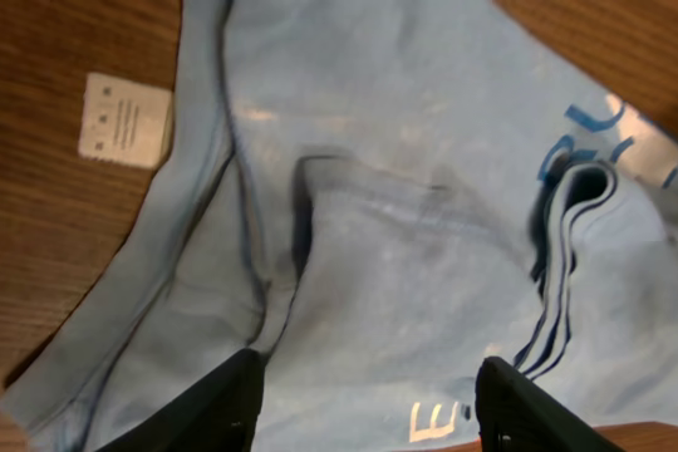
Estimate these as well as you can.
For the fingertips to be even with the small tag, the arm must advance 6 cm.
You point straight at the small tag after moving 8 cm left and 4 cm up.
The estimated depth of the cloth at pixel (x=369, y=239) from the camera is 15 cm.
